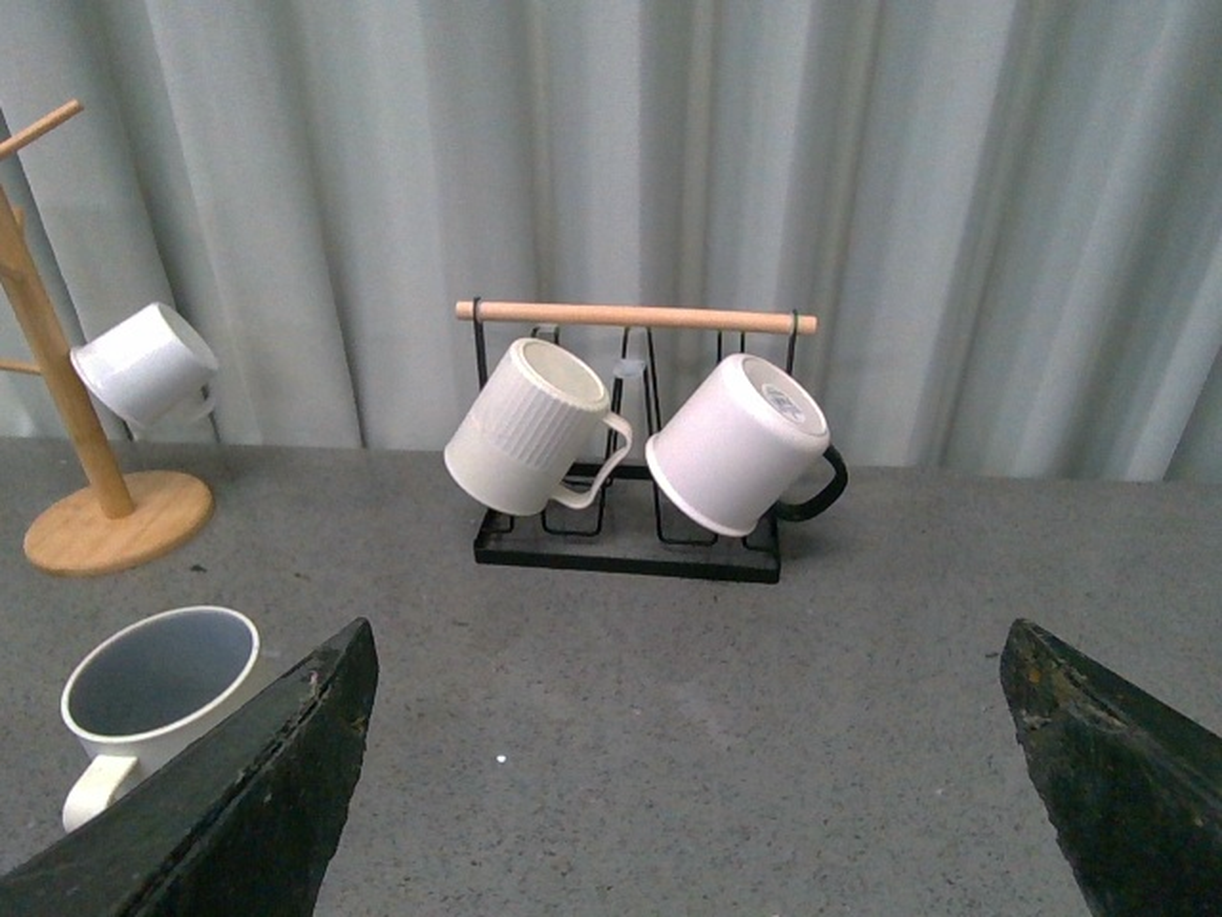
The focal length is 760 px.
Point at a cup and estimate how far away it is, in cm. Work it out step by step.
Pixel: (541, 405)
Edges: (497, 509), (589, 368)
Size in pixels = sqrt((589 - 497)^2 + (509 - 368)^2) = 168 px
Actual size: about 11.6 cm
Distance from the camera = focal length * actual size / size in pixels = 760 * 11.6 / 168 = 52.5 cm
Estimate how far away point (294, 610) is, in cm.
52.5
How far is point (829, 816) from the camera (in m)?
0.388
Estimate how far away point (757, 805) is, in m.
0.394
